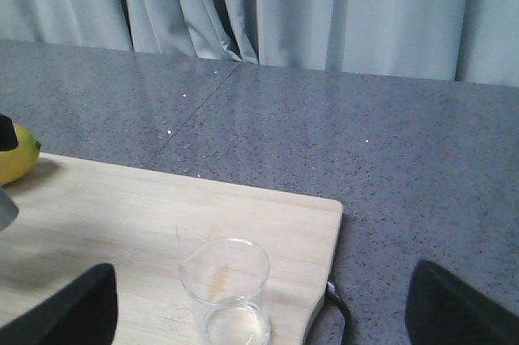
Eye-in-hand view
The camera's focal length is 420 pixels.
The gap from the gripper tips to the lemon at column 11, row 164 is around 34.0 centimeters.
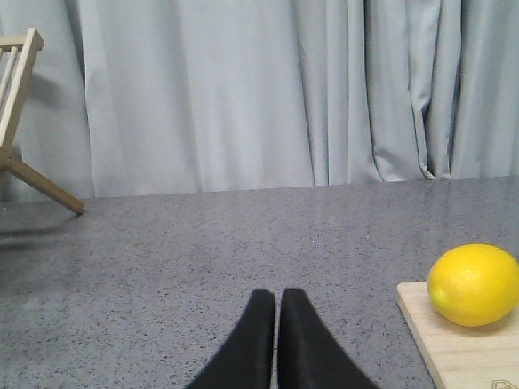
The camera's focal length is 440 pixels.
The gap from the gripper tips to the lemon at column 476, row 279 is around 28.5 centimeters.
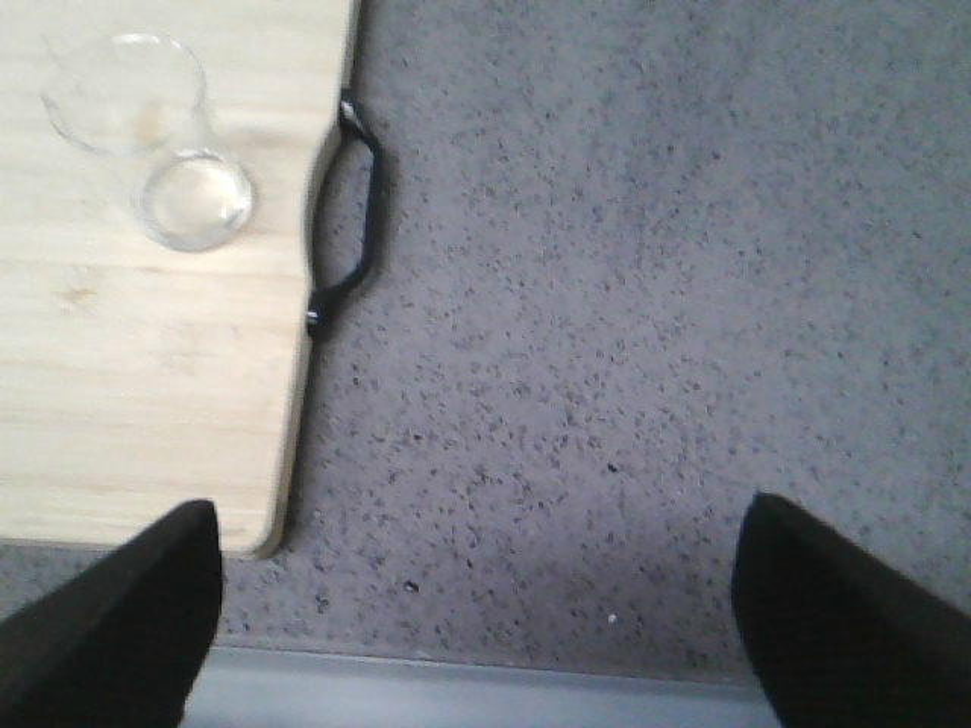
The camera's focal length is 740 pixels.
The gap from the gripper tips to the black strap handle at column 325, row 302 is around 18.1 centimeters.
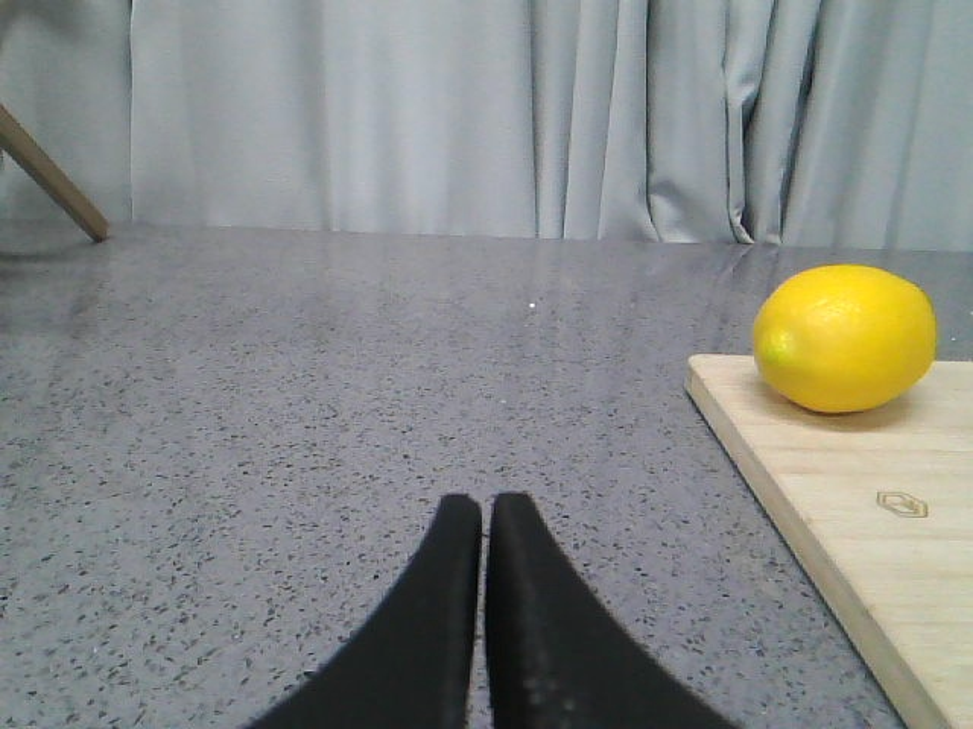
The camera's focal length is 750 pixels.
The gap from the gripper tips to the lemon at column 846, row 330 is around 24.3 centimeters.
